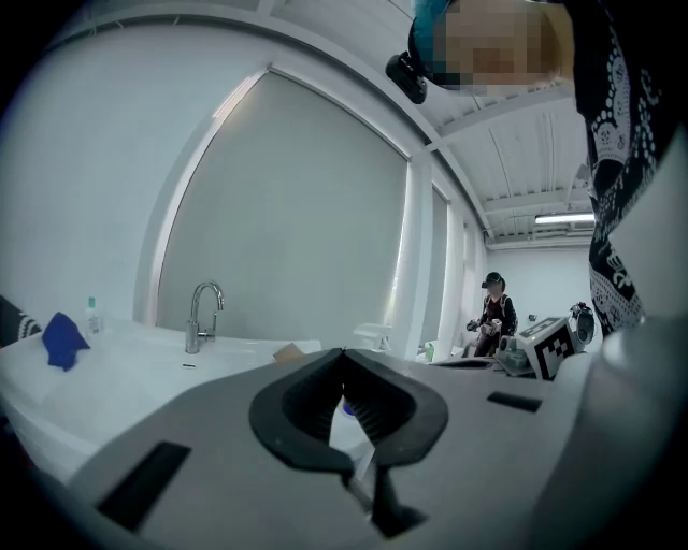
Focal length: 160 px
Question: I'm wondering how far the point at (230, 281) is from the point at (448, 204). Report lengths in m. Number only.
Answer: 2.949

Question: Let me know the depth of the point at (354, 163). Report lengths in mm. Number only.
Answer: 1140

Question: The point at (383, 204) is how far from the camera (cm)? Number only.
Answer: 132.5

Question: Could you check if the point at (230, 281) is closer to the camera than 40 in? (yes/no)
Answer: yes

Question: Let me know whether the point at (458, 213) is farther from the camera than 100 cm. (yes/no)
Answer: yes

